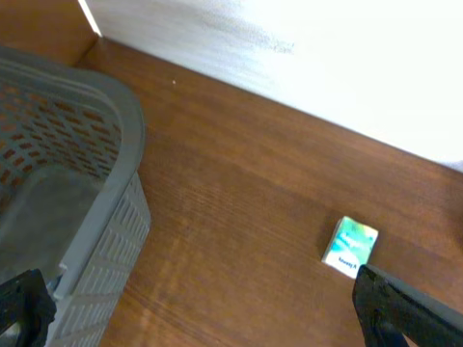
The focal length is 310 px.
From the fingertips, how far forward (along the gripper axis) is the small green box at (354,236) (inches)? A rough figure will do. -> 12 in.
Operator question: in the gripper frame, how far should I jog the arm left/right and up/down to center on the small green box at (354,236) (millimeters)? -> Right 223 mm, down 212 mm.
